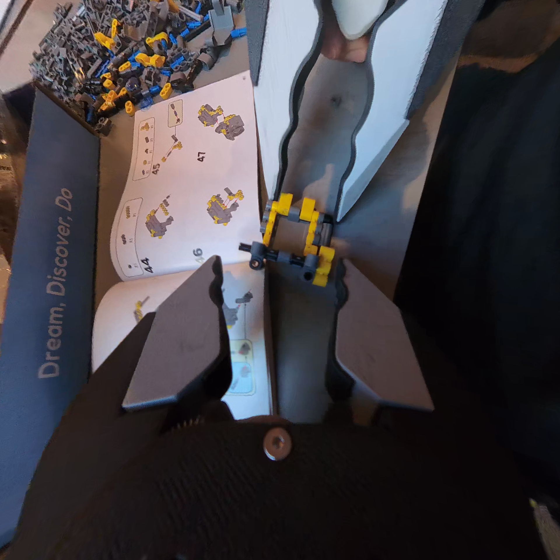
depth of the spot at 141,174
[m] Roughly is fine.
Its depth is about 0.21 m.

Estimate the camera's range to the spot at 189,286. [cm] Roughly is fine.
10 cm, roughly.

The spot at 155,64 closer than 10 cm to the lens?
no

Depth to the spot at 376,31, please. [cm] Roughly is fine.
10 cm.

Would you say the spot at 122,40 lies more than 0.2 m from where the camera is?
yes

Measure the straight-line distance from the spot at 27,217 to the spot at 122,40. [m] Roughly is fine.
approx 0.24 m

